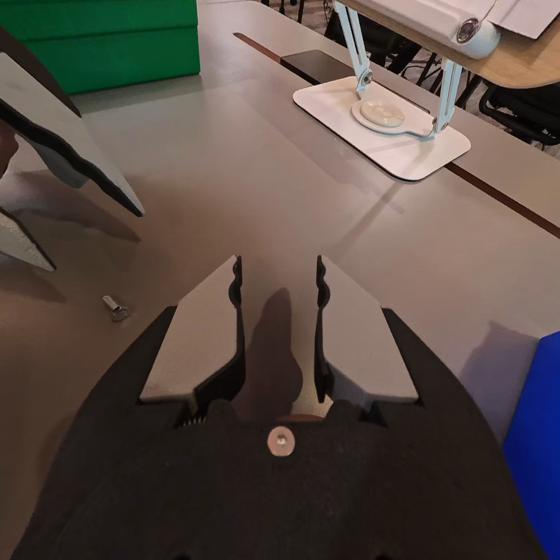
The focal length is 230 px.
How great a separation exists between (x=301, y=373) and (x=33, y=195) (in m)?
0.27

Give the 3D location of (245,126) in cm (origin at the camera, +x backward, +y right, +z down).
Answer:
(-29.6, -4.4, -19.4)

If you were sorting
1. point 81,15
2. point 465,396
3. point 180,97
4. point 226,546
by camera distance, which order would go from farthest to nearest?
point 180,97, point 81,15, point 465,396, point 226,546

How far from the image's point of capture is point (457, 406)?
2.37 inches

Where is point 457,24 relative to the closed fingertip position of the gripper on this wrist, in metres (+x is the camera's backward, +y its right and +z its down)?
(-0.005, 0.119, -0.157)

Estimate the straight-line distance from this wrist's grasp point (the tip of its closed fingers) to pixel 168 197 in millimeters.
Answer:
143

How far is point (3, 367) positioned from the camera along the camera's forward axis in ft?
0.47

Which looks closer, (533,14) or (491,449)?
(491,449)

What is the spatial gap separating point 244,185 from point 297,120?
15.1 cm

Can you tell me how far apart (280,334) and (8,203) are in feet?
0.84

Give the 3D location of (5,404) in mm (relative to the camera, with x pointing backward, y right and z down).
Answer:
(-133, -156, 71)

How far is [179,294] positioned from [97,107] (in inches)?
11.02

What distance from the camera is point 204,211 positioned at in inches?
8.67

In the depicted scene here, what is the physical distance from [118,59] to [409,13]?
0.32 metres

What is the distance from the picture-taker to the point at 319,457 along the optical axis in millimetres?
47

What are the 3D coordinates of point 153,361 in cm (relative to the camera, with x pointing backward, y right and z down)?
(-7.1, -3.8, 2.5)

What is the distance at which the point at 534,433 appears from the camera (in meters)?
0.14

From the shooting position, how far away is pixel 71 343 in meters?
0.15

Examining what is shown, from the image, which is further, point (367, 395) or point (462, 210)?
point (462, 210)

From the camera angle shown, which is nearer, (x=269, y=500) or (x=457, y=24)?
(x=269, y=500)

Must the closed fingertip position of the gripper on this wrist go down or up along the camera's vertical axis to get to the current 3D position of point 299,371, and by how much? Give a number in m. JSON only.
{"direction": "down", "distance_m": 0.077}

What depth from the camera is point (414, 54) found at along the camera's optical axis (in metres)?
1.78

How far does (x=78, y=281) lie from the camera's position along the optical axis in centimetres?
17.3

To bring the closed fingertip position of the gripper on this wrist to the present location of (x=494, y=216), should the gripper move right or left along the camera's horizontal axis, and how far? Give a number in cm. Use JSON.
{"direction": "right", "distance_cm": 24.0}

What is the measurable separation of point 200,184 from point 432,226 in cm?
24.2

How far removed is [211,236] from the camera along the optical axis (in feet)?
0.68

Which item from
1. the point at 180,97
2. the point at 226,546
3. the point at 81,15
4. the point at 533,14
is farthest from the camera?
the point at 180,97
